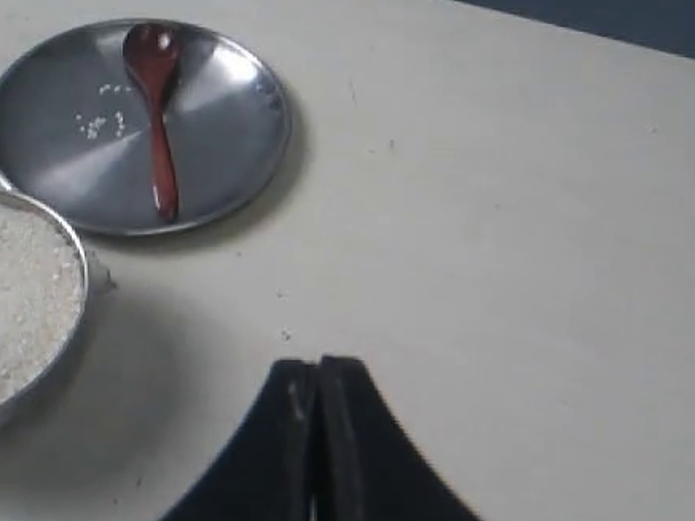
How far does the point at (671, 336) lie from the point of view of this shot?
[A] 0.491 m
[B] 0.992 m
A
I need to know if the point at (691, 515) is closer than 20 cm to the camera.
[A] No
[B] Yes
A
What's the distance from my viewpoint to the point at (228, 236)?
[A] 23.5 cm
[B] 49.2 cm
B
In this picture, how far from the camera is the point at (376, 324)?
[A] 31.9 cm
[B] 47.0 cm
B
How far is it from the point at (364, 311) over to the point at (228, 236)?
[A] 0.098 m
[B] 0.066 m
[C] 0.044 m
A
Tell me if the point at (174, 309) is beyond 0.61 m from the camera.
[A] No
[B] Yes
A
